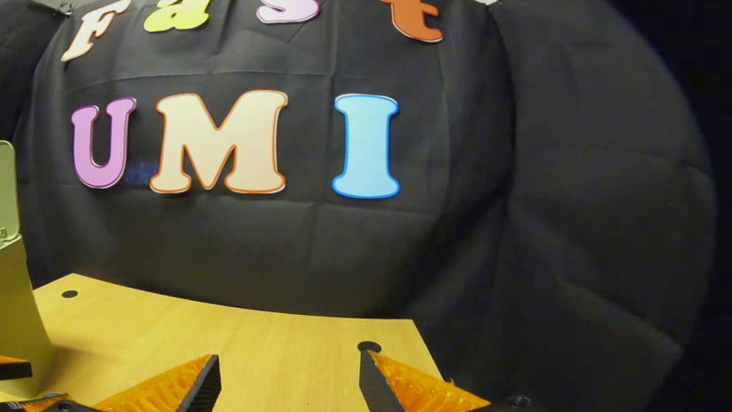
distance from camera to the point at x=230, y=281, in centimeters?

68.0cm

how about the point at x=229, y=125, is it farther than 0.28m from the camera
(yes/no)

yes

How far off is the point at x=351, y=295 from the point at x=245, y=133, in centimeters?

54.4cm

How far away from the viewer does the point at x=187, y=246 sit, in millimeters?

655mm

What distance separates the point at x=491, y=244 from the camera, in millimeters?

791mm

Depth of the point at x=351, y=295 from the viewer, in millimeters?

731mm

